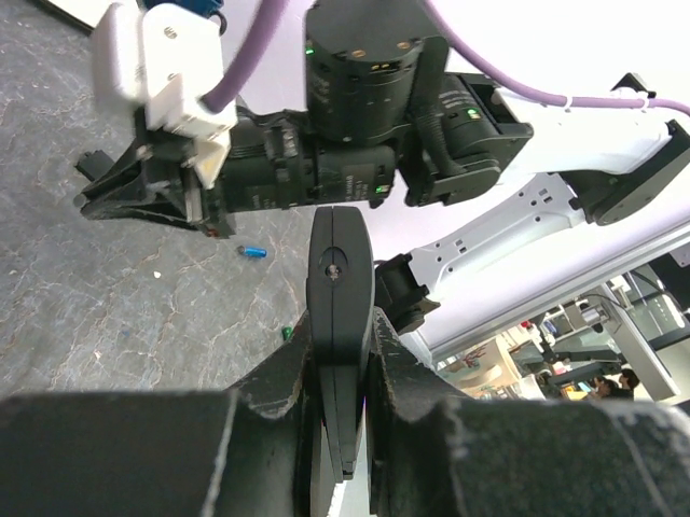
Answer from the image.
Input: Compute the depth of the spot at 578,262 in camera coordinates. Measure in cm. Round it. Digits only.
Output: 81
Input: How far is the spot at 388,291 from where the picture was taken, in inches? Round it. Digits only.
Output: 21
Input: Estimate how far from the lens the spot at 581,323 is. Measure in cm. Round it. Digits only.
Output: 106
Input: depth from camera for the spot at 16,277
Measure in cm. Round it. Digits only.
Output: 27
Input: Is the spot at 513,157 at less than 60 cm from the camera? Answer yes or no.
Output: Yes.
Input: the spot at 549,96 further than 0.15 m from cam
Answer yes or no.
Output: Yes.
